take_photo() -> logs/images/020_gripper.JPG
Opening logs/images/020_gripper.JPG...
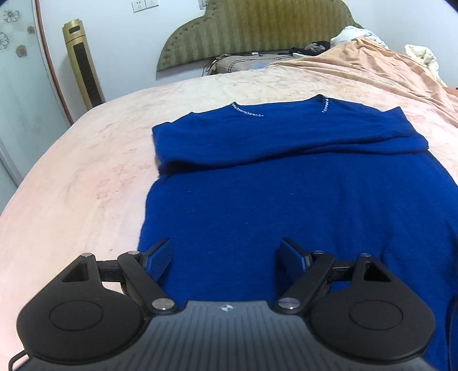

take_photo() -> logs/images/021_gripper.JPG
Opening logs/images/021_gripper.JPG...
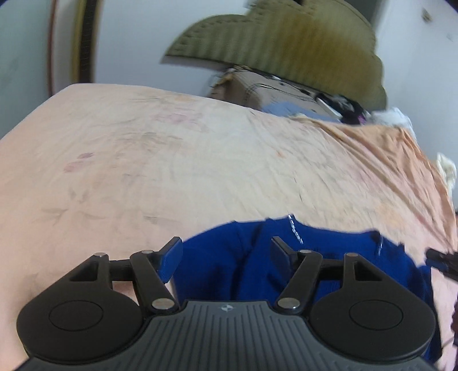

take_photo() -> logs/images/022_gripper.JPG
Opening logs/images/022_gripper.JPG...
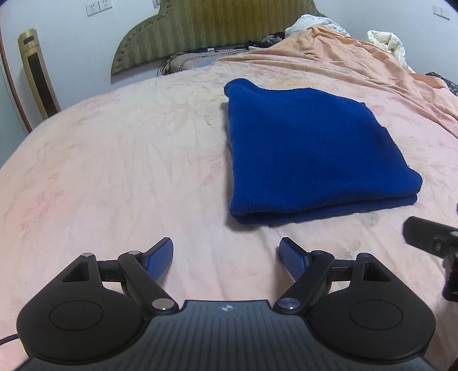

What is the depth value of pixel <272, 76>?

Around 48.8 centimeters.

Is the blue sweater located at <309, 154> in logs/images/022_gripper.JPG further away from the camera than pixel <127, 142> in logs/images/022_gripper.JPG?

No

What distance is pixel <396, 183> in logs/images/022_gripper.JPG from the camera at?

The camera is 16.4 centimeters from pixel <396, 183> in logs/images/022_gripper.JPG.

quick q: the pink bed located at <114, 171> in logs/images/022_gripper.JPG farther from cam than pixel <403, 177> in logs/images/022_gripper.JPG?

Yes

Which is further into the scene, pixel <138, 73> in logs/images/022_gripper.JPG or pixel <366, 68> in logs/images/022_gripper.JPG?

Pixel <138, 73> in logs/images/022_gripper.JPG is farther.

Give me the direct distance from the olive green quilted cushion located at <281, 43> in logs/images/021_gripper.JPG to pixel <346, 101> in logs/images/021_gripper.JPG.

53.8 centimeters

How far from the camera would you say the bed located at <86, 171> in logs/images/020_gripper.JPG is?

I'd estimate 30.8 centimeters.

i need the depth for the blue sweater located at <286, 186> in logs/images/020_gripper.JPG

That's 21.8 centimeters.

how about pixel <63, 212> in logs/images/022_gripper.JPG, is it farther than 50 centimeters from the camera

No

